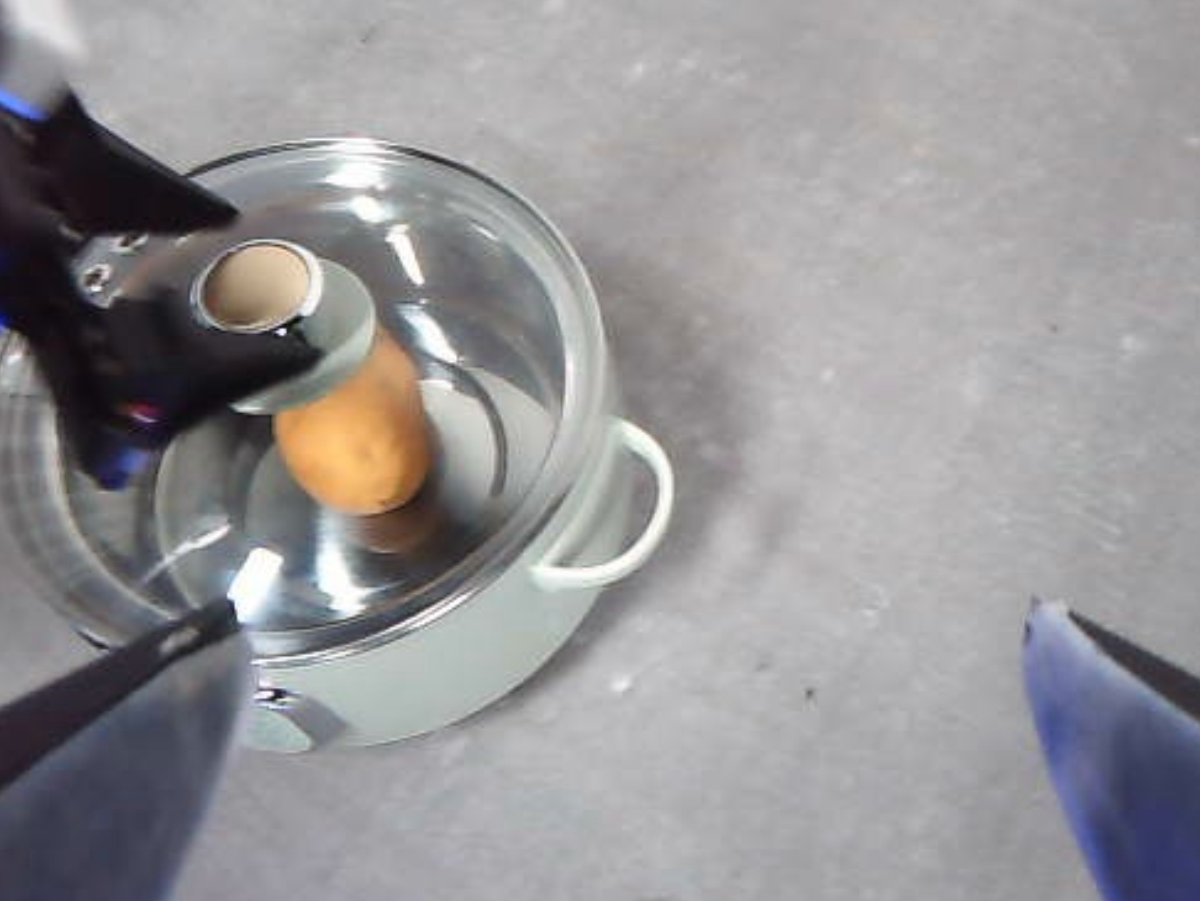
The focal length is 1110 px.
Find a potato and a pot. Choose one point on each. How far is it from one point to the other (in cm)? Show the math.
Potato: pixel (354, 440), depth ≈ 46.4 cm
Pot: pixel (574, 539), depth ≈ 42.5 cm
Offset across the image ≈ 10.1 cm
Depth offset = 46.4 - 42.5 = 3.9 cm
Total distance = √(offset across the image² + depth offset²) = √(10.1² + 3.9²) = 10.8 cm
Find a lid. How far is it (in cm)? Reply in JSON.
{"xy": [450, 294], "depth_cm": 51.8}
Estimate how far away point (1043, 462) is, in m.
0.55
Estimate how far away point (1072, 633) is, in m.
0.12
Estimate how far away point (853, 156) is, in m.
0.65
